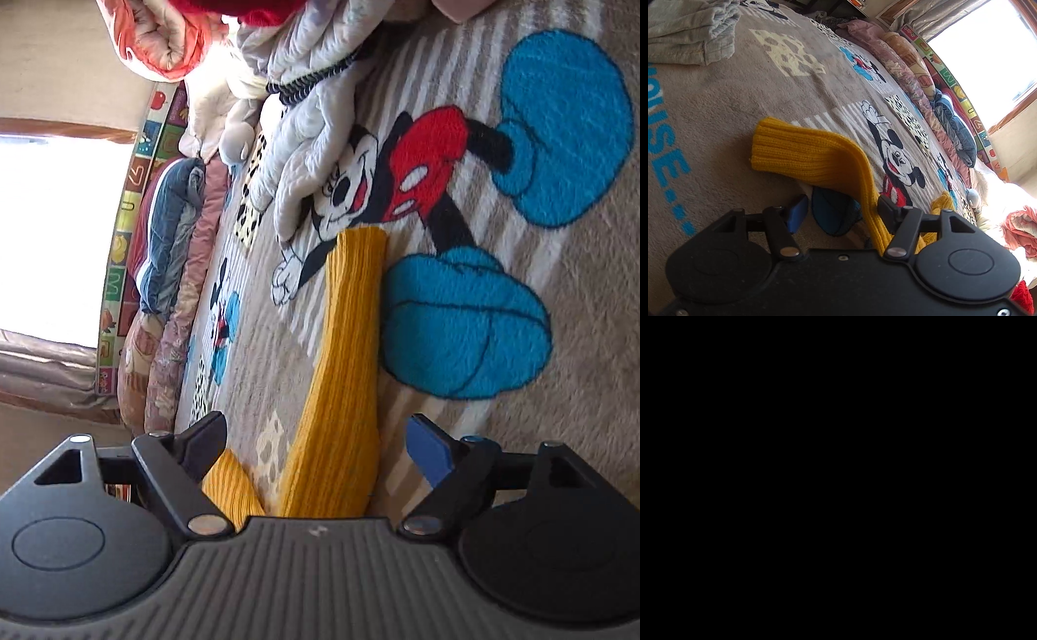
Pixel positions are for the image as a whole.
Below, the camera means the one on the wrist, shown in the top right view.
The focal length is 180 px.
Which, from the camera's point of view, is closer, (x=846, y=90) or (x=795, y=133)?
(x=795, y=133)

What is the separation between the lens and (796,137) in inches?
5.38

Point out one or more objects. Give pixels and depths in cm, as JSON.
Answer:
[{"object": "cartoon-mouse blanket", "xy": [728, 102], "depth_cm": 14.8}, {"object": "mustard ribbed-knit garment", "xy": [803, 156], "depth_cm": 14.0}]

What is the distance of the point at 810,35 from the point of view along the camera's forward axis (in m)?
0.43

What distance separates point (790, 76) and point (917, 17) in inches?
61.03

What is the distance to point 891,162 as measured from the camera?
0.34m

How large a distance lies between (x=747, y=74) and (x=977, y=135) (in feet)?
5.94

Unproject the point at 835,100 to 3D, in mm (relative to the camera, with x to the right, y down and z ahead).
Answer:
(-14, -96, 297)

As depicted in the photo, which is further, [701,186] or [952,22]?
[952,22]

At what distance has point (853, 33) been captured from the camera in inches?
41.60

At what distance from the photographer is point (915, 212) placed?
3.62 inches

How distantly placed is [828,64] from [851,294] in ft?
1.41

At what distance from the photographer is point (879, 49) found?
1.05 metres

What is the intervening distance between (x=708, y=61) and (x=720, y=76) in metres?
0.03

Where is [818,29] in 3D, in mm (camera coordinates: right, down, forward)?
(-96, -493, 572)

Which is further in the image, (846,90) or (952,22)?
(952,22)

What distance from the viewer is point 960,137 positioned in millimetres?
1081

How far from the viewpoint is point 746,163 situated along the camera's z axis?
13.5cm
